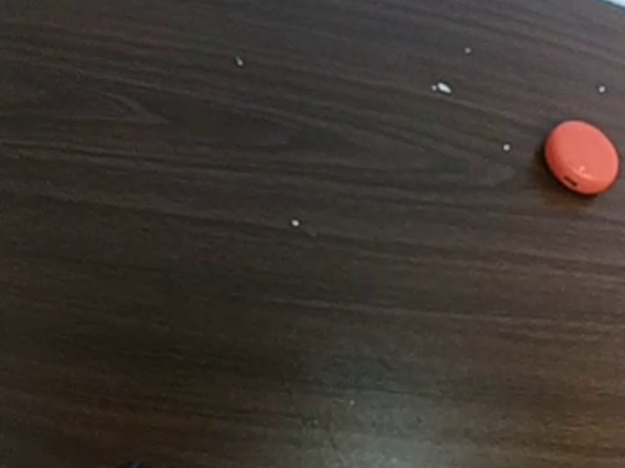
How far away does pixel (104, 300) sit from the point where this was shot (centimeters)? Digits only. 26
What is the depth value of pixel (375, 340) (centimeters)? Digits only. 27
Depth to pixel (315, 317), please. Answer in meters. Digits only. 0.27
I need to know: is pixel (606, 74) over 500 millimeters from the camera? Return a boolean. False
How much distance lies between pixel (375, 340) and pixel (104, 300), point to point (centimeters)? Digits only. 12
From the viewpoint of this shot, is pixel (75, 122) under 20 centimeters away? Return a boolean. False
